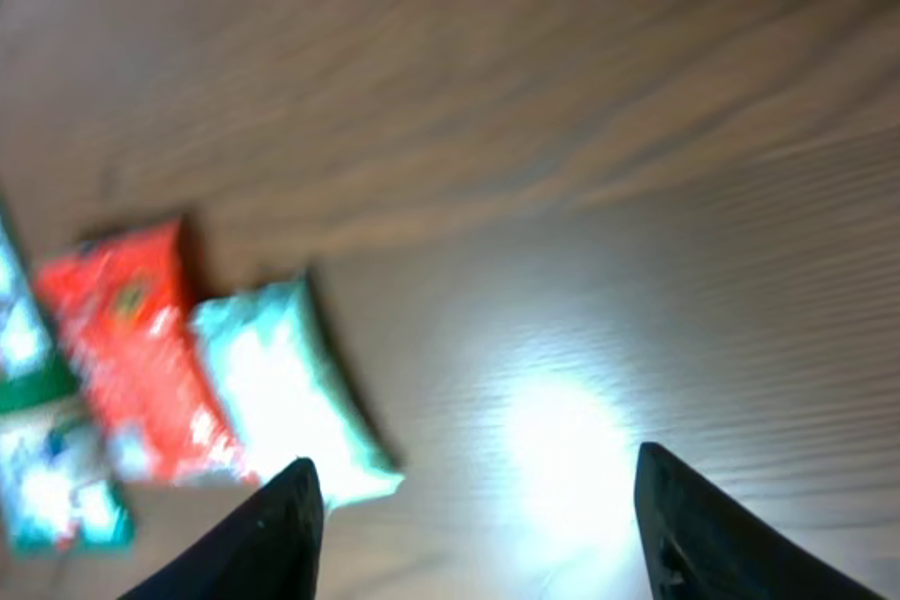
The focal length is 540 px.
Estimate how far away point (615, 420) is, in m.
0.258
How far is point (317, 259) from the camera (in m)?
0.291
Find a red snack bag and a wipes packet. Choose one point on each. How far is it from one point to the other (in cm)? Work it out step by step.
Red snack bag: pixel (112, 289), depth ≈ 31.1 cm
Wipes packet: pixel (279, 382), depth ≈ 28.7 cm
Gap across the image ≈ 11.7 cm
Depth gap = 31.1 - 28.7 = 2.4 cm
Distance = √(gap across the image² + depth gap²) = √(11.7² + 2.4²) = 11.9 cm
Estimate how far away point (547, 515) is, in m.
0.286
